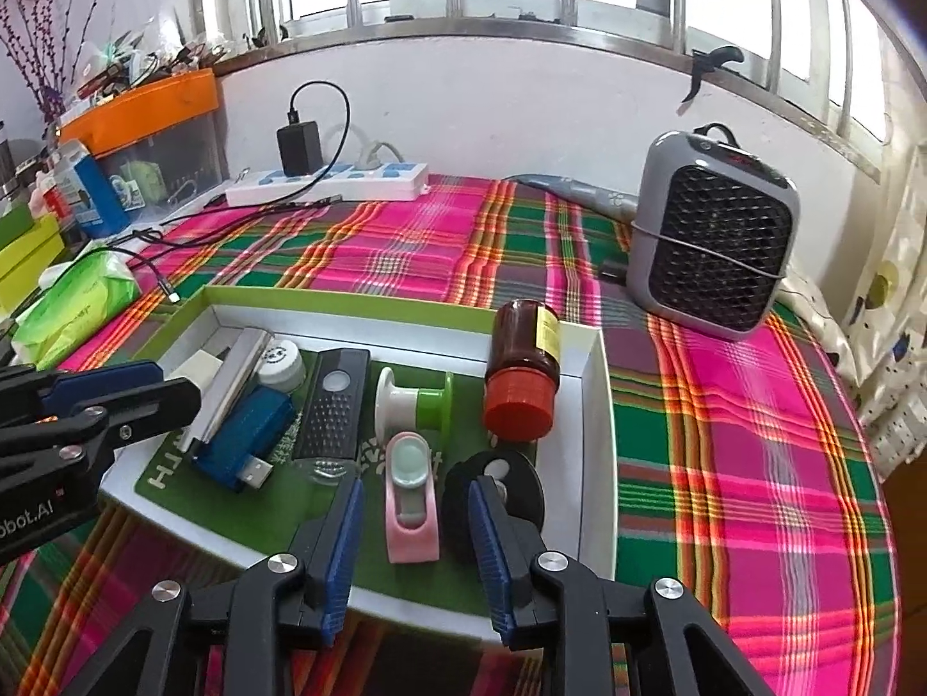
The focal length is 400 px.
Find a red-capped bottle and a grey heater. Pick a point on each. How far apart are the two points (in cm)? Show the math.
Red-capped bottle: pixel (523, 367), depth: about 14.4 cm
Grey heater: pixel (716, 216), depth: about 16.7 cm
Difference across the image: about 16.9 cm
Depth difference = 16.7 - 14.4 = 2.3 cm
Straight-line distance = sqrt(difference across the image^2 + depth difference^2) = sqrt(16.9^2 + 2.3^2) = 17.1 cm
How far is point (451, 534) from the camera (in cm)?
13.7
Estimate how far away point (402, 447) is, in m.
0.149
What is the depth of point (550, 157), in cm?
40.6
